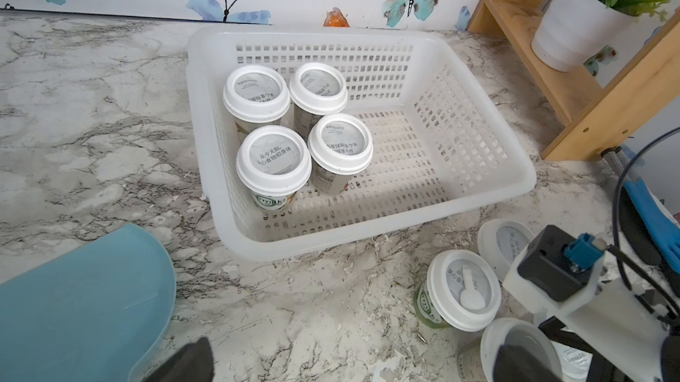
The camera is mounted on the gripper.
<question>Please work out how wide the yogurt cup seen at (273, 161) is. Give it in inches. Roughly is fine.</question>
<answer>3 inches</answer>
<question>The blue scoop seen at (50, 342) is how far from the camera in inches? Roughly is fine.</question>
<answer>10 inches</answer>
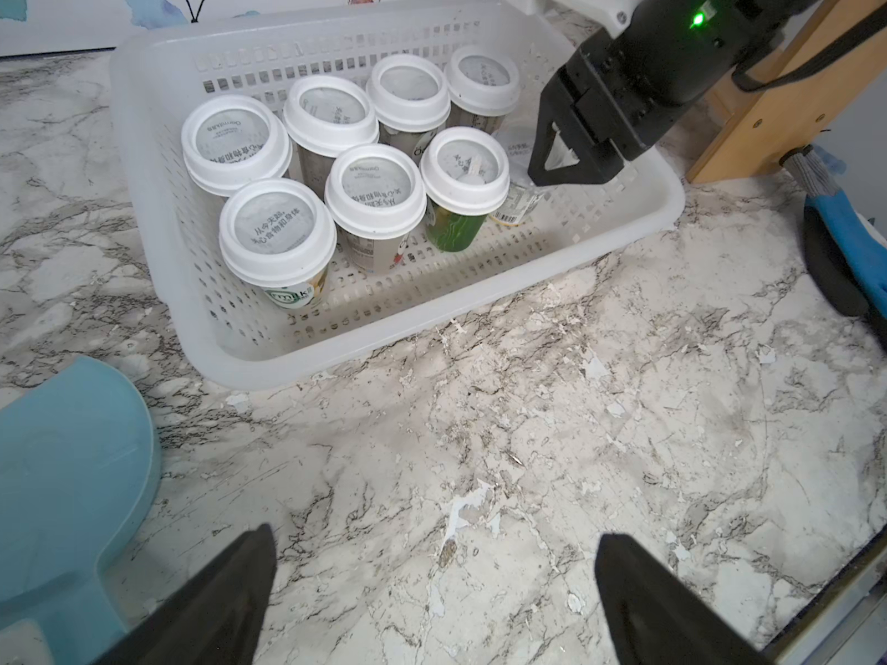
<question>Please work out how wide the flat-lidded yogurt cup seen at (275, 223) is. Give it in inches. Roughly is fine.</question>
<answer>3 inches</answer>
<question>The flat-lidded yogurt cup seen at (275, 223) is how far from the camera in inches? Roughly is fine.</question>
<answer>9 inches</answer>
